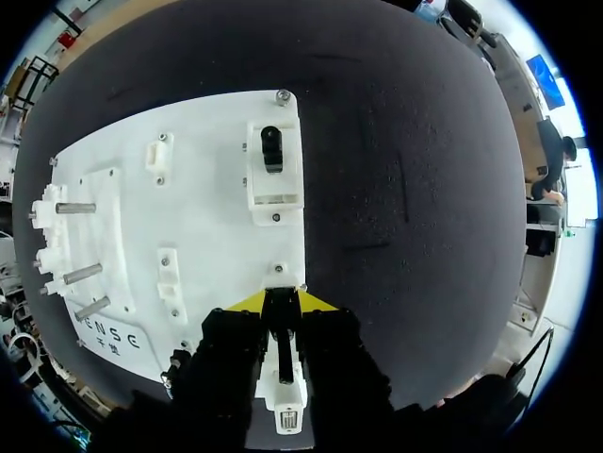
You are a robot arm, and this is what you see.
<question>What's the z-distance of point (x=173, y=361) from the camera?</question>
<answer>Depth: 97 mm.</answer>
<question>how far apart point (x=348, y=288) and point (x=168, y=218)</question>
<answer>That's roughly 140 mm.</answer>
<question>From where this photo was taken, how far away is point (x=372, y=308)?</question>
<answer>It's roughly 144 mm from the lens.</answer>
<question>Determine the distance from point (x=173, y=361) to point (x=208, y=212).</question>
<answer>I get 113 mm.</answer>
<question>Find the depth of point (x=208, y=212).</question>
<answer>Roughly 121 mm.</answer>
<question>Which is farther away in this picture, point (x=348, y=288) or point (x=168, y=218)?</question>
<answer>It's point (x=348, y=288).</answer>
